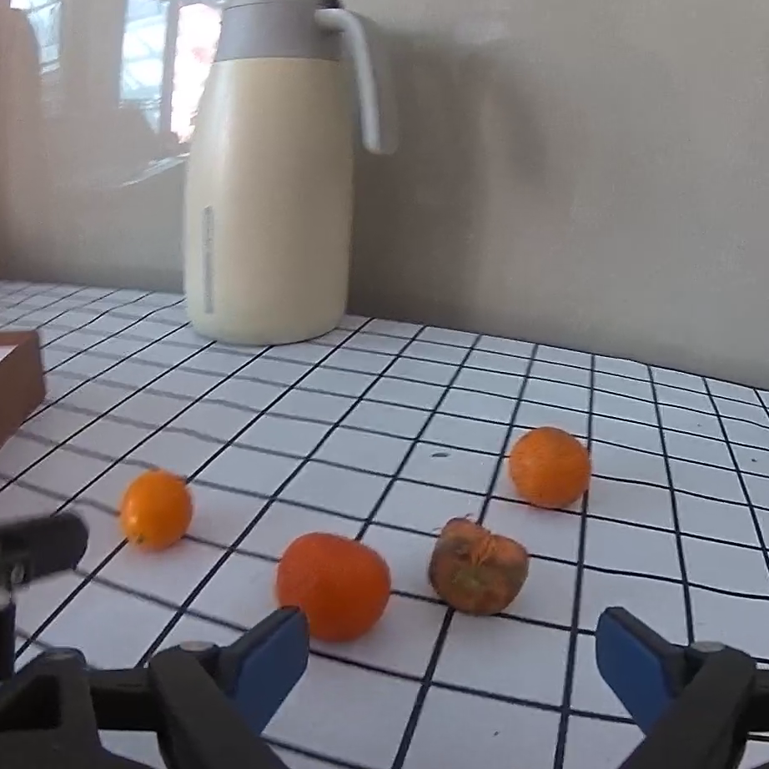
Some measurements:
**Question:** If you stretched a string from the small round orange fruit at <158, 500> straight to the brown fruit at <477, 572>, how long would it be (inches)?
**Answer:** Straight line: 5.2 in.

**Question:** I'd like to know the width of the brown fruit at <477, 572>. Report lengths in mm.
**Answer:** Around 34 mm across.

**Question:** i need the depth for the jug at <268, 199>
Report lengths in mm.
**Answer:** I'd estimate 398 mm.

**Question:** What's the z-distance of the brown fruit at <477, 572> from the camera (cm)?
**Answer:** Somewhere near 21.7 cm.

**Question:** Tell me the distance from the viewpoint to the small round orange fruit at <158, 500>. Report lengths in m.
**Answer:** 0.235 m or so.

